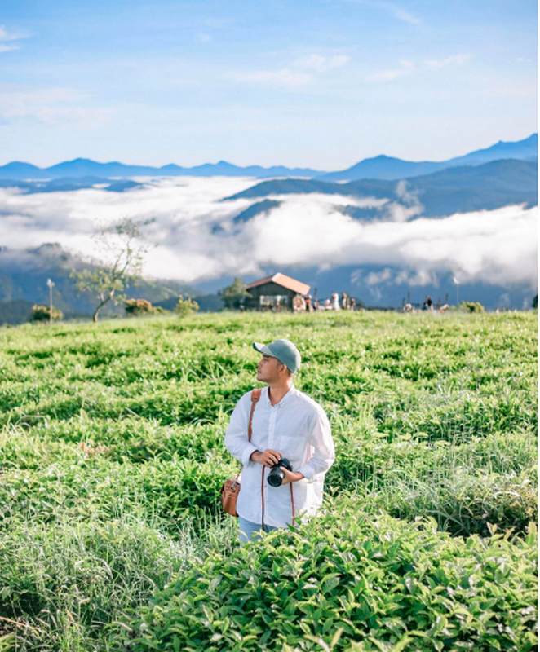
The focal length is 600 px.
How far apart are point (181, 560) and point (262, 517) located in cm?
87

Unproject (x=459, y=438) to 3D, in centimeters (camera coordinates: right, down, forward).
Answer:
(248, 147, 789)

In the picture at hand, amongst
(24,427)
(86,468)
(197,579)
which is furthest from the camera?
(24,427)

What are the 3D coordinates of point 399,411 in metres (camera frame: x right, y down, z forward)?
(1.88, 1.24, 8.79)

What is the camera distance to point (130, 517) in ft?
18.2

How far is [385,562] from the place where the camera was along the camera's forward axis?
3490 millimetres

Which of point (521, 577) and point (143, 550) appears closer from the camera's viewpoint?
point (521, 577)

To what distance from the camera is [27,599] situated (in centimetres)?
467

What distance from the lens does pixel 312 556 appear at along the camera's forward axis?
3.56 m

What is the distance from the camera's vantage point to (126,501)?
594 cm

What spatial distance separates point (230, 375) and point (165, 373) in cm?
144

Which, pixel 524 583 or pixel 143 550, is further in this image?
pixel 143 550

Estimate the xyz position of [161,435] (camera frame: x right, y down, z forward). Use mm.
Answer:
(-1463, 1485, 8172)

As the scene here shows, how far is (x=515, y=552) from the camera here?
144 inches

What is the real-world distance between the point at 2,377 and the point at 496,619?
1216 cm

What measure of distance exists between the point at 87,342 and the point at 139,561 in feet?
38.9

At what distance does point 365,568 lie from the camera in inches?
135

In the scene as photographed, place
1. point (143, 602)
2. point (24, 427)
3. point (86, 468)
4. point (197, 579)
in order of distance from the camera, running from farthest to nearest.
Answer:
point (24, 427), point (86, 468), point (143, 602), point (197, 579)

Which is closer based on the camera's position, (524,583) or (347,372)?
(524,583)

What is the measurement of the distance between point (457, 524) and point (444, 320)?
44.7ft

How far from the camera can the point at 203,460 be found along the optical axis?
7.44 m

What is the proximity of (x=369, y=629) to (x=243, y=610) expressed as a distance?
723 mm

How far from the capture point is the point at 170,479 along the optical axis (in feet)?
21.6
